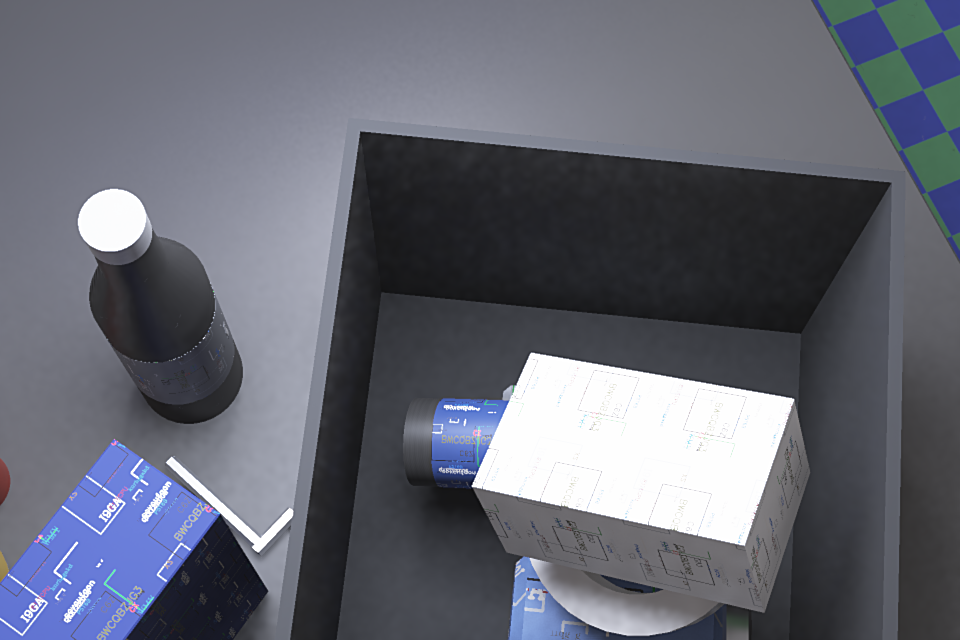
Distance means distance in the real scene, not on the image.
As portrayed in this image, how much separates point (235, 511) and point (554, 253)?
232mm

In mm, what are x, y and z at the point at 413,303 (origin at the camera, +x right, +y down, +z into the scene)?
(-39, -10, 973)

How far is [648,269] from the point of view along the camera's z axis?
898mm

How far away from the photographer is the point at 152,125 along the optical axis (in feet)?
3.322

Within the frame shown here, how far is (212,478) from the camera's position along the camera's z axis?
94.0 cm

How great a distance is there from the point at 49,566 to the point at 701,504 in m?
0.285

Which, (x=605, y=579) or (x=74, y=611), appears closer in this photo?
(x=74, y=611)

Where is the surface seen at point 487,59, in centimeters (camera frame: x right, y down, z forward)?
(0.5, -16.2, 103.0)

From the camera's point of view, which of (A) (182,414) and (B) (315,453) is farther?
(A) (182,414)

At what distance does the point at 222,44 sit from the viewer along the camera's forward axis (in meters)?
1.032

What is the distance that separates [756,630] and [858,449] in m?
0.174

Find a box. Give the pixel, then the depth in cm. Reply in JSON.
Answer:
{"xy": [646, 479], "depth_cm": 71.0}

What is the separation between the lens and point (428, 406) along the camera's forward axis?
0.866 metres

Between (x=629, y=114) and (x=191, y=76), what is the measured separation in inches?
10.70

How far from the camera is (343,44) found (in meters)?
1.032

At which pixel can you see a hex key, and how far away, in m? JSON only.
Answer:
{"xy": [228, 512], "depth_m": 0.926}

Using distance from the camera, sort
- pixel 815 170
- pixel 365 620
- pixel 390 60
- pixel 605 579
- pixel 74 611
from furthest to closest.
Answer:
pixel 390 60, pixel 365 620, pixel 605 579, pixel 815 170, pixel 74 611

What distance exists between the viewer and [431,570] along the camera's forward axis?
3.022 feet

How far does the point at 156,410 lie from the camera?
943mm
